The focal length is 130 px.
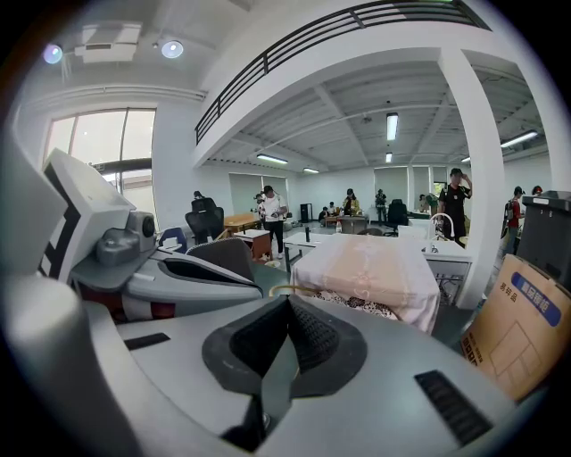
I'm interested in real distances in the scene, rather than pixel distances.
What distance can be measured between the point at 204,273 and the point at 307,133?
3.56 metres

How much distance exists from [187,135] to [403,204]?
664.2cm

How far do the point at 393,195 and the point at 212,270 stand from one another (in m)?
6.36

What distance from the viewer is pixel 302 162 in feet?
15.07

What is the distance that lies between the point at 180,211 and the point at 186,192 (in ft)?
1.78

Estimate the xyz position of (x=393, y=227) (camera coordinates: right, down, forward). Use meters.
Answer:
(3.067, -0.054, 3.303)

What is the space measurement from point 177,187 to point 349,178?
19.908 feet

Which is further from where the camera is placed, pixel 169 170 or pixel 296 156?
pixel 296 156

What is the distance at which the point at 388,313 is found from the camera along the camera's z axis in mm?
387

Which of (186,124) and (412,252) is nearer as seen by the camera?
(412,252)

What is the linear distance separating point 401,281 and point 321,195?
19.147ft

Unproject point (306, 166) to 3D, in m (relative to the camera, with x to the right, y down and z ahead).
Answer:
(0.769, -2.588, 5.234)

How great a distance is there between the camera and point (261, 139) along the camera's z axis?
2.84 m

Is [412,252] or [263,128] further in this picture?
[263,128]

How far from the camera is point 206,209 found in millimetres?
1544

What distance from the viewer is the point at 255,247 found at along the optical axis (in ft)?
7.34

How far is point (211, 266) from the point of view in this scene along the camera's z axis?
0.13 metres

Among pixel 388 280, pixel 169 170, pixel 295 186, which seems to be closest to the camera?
pixel 388 280

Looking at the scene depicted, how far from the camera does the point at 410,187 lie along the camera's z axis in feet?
13.49

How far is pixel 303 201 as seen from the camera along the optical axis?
6212 mm

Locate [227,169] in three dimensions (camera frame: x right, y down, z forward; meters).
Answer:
(-2.025, -1.996, 4.040)

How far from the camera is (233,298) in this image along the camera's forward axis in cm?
8.0

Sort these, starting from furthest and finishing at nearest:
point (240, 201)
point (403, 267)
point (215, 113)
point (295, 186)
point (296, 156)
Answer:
point (295, 186), point (240, 201), point (296, 156), point (215, 113), point (403, 267)
